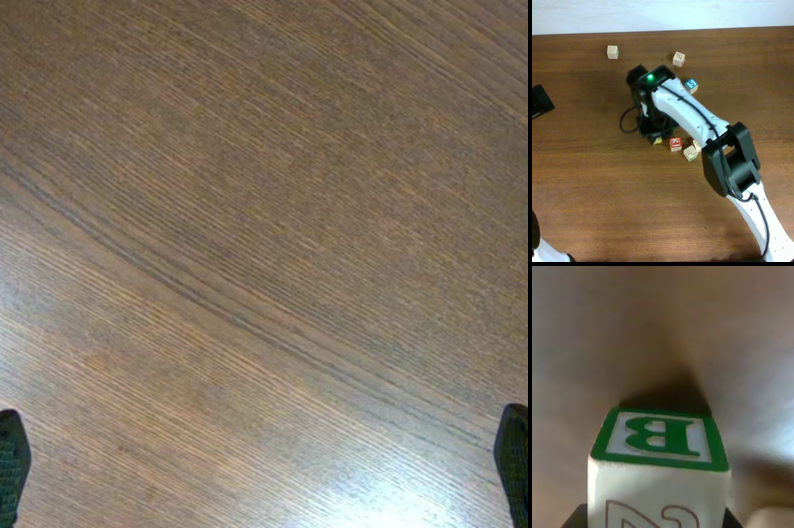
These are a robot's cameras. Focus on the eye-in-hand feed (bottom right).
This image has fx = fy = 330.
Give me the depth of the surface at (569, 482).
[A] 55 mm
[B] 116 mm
[B]
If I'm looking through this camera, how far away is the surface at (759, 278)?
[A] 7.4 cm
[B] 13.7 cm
[A]
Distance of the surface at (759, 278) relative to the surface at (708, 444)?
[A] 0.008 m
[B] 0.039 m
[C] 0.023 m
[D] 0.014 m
[B]
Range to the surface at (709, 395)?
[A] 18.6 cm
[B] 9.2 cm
[B]
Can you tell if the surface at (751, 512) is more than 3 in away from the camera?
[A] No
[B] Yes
[B]
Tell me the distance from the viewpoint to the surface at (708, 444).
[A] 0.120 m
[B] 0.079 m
[B]
